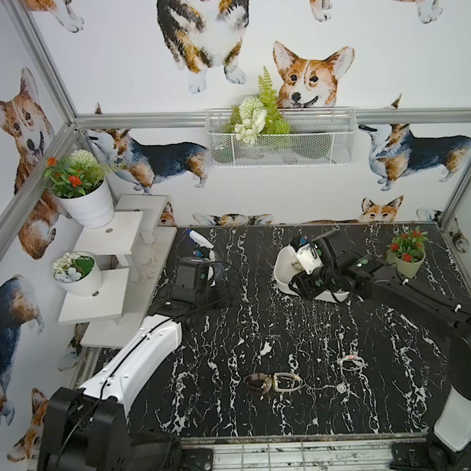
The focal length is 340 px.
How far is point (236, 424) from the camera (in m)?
0.818
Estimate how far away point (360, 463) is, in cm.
77.0
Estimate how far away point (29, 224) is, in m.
0.770
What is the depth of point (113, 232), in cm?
91.8
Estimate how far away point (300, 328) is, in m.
0.983
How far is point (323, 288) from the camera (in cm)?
76.9
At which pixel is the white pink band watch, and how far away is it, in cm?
(348, 362), 91.0 cm
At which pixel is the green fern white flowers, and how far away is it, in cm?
(253, 116), 80.9 cm
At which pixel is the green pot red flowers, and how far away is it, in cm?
(406, 252), 100.9 cm
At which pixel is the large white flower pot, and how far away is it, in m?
(80, 180), 0.821 m
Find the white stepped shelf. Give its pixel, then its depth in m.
(112, 316), 0.827 m
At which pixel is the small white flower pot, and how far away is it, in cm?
(79, 273), 80.9 cm
